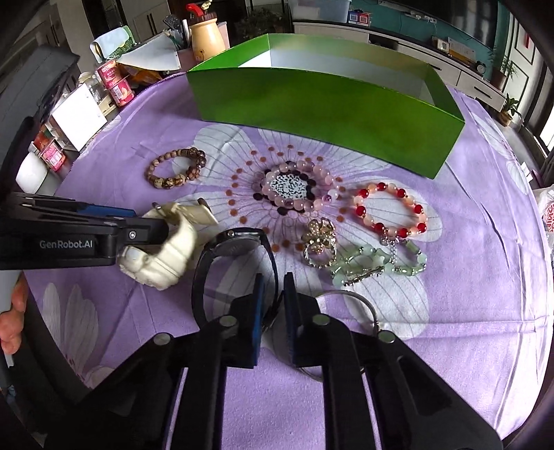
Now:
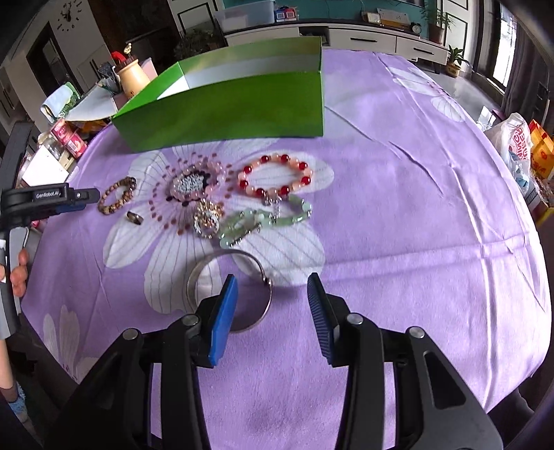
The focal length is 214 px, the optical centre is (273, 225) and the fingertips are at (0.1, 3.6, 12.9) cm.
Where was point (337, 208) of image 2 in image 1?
[443, 265]
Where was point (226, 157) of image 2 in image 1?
[335, 167]
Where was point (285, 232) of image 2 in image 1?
[400, 282]
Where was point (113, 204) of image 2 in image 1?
[170, 179]
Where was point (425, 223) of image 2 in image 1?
[496, 294]
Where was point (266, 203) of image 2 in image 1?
[383, 242]
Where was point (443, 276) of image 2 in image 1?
[495, 344]
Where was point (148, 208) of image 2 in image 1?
[225, 200]
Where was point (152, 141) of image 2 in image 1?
[229, 114]
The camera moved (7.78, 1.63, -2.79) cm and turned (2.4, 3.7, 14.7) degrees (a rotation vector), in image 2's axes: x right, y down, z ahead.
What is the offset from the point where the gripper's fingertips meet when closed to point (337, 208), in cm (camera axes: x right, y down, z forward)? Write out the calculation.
In image 1: (443, 265)
Lens distortion: too large to triangulate
Depth by eye ≈ 15.9 cm
Right of the camera = (x - centre x) * depth / focal length = (337 - 273) * 15.9 / 214 = 4.8 cm
Down from the camera = (y - centre y) * depth / focal length = (208 - 225) * 15.9 / 214 = -1.3 cm
Offset = (right, down, depth) - fingertips = (4.8, -1.3, 15.9) - (0.1, 3.6, 12.9) = (4.7, -4.9, 3.0) cm
Between the fingers? no
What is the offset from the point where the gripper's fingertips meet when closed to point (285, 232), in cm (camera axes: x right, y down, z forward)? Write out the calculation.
In image 1: (400, 282)
Lens distortion: too large to triangulate
Depth by eye ≈ 15.6 cm
Right of the camera = (x - centre x) * depth / focal length = (285 - 273) * 15.6 / 214 = 0.9 cm
Down from the camera = (y - centre y) * depth / focal length = (232 - 225) * 15.6 / 214 = 0.5 cm
Offset = (right, down, depth) - fingertips = (0.9, 0.5, 15.6) - (0.1, 3.6, 12.9) = (0.8, -3.1, 2.7) cm
Between the fingers? no
